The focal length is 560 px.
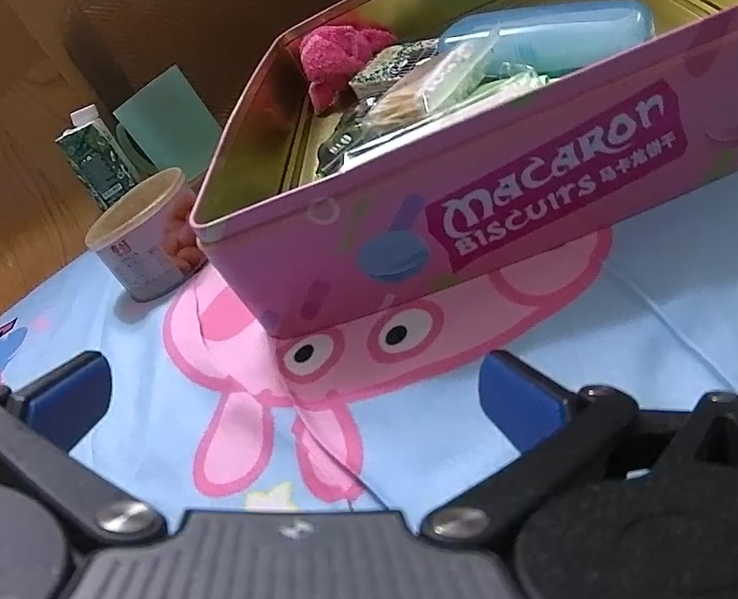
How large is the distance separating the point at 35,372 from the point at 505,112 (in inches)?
14.70

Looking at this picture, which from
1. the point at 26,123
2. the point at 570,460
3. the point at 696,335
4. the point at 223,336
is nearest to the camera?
the point at 570,460

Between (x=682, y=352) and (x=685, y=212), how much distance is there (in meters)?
0.068

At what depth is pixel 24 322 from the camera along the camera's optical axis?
1.568ft

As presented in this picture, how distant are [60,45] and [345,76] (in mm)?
326

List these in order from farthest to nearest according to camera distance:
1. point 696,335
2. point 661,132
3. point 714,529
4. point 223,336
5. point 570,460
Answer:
point 223,336, point 661,132, point 696,335, point 570,460, point 714,529

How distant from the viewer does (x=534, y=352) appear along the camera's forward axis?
0.657 ft

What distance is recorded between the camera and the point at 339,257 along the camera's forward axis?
9.18 inches

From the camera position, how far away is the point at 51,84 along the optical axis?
0.507 metres

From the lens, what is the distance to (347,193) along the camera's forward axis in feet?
0.695

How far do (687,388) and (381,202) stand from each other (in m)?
0.131

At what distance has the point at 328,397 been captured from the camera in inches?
9.03

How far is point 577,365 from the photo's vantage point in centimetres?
18.8

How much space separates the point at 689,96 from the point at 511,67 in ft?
0.464

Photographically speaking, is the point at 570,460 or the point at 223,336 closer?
the point at 570,460

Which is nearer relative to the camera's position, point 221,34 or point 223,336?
point 223,336

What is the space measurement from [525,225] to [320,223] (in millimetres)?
83

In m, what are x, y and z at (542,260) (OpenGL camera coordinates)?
(0.072, 0.014, -0.228)

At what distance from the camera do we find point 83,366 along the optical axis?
4.45 inches

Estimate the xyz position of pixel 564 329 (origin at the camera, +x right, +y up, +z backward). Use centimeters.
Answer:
(7.2, -1.2, -20.1)

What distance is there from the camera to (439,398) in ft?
0.674

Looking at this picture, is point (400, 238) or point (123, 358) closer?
point (400, 238)

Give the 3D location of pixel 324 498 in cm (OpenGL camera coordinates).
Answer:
(-1.4, -7.3, -19.6)
